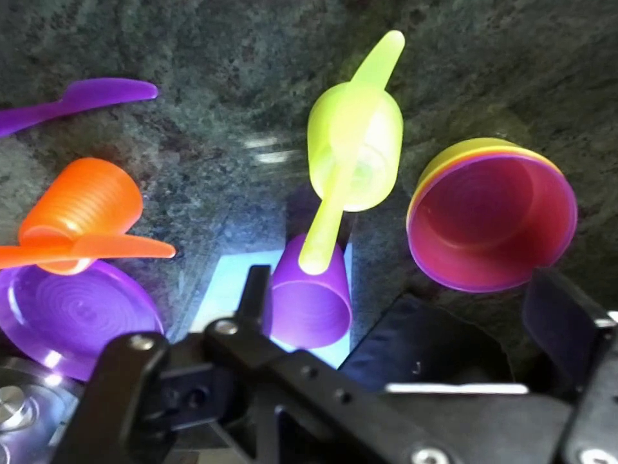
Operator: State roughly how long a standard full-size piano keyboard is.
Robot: A standard 88-key piano keyboard is about 1.2 metres (4 feet) long.
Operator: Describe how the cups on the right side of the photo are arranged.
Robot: They are nested one inside another.
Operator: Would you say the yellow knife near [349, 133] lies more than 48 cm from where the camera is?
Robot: no
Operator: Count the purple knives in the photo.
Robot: Just one.
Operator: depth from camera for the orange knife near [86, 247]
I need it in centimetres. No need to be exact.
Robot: 36
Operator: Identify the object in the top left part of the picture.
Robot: It is a purple plastic knife.
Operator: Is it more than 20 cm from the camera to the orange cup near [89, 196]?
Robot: yes
